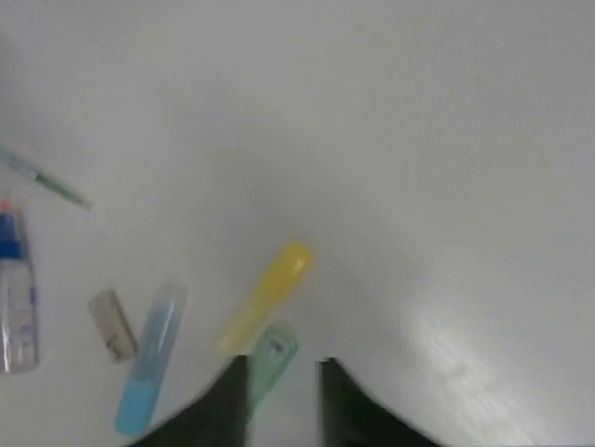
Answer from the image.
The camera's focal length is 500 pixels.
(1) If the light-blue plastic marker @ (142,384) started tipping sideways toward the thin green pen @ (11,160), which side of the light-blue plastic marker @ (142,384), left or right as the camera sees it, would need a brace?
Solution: Left
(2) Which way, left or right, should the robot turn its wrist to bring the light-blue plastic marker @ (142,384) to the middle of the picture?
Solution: Left
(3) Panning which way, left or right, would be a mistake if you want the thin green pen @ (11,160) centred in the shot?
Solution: Right
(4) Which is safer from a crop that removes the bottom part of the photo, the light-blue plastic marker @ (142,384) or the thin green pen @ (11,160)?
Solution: The thin green pen
